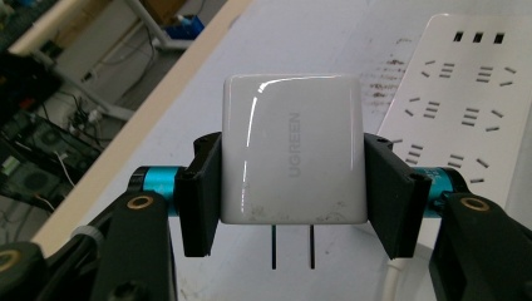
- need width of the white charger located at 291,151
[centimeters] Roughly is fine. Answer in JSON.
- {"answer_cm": 4}
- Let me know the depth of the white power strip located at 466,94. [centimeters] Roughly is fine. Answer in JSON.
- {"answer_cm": 20}
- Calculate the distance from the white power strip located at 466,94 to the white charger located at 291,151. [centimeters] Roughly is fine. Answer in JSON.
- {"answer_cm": 19}
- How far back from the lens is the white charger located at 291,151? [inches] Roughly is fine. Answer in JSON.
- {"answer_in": 3}
